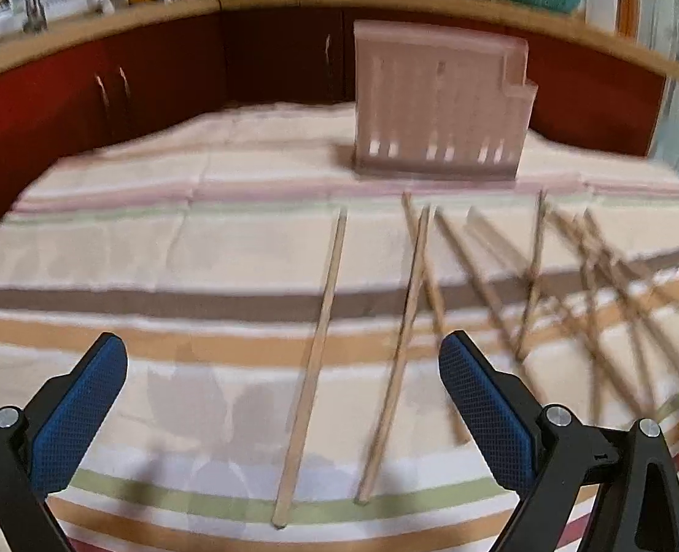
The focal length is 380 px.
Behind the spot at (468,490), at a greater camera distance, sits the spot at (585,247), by 142 mm.
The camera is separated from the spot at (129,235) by 295 mm.
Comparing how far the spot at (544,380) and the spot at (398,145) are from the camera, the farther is the spot at (398,145).
